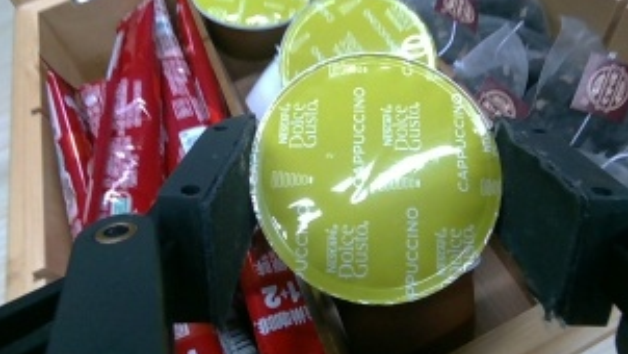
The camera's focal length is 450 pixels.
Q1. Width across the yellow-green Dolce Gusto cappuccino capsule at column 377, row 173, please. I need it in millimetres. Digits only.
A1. 48

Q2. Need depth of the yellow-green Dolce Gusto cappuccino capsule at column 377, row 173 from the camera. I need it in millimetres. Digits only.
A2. 84

